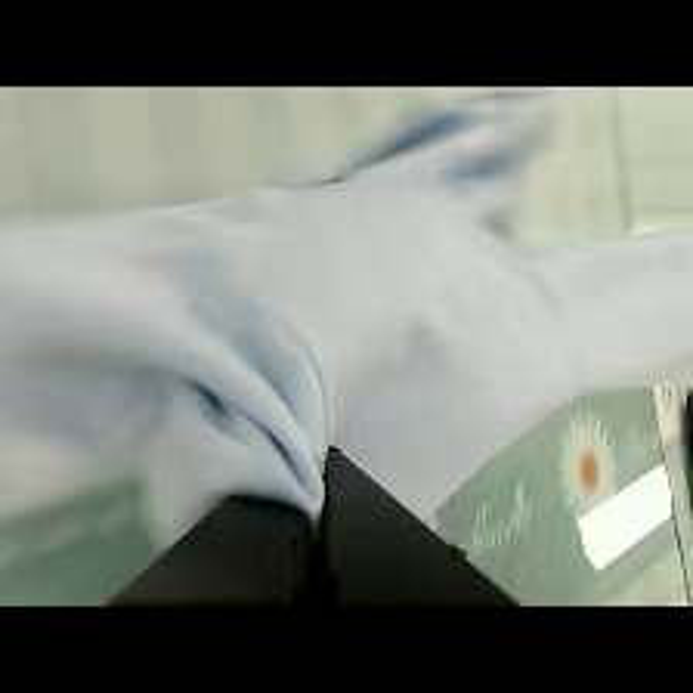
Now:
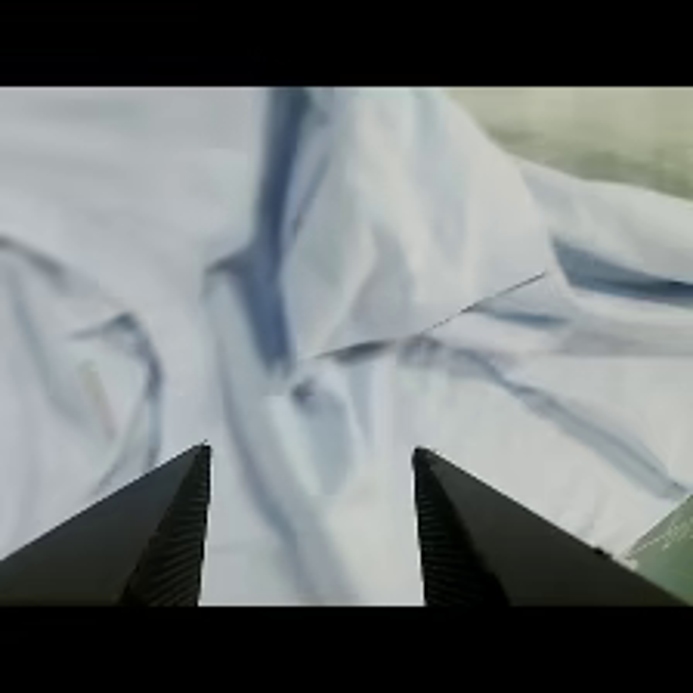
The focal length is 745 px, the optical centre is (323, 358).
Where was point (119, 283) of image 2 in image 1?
out of view
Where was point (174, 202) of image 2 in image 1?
out of view
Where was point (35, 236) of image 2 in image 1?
out of view
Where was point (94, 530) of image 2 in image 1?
on the gripper
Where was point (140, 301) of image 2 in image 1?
out of view
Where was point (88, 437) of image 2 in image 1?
out of view
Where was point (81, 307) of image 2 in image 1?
out of view
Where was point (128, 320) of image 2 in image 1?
out of view
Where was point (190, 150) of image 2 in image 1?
out of view
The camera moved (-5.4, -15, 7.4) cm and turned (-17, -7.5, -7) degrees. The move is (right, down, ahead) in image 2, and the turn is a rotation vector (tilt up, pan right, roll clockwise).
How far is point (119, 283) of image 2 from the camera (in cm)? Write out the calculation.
Match in image 1: out of view, so can't triangulate
Depth by eye ≈ 28.7 cm
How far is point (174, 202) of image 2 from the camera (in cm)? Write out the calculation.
Match in image 1: out of view, so can't triangulate
Depth by eye ≈ 29.2 cm
